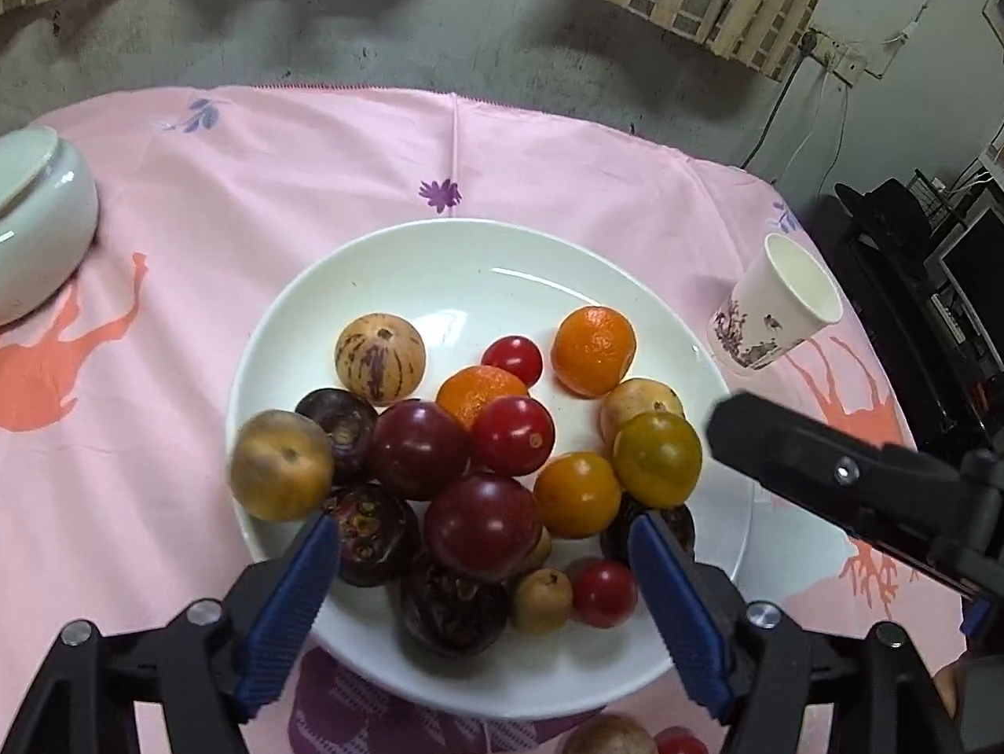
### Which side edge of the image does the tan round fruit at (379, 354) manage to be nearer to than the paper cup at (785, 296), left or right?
Left

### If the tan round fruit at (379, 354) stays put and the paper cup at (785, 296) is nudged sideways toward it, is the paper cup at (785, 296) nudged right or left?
Left

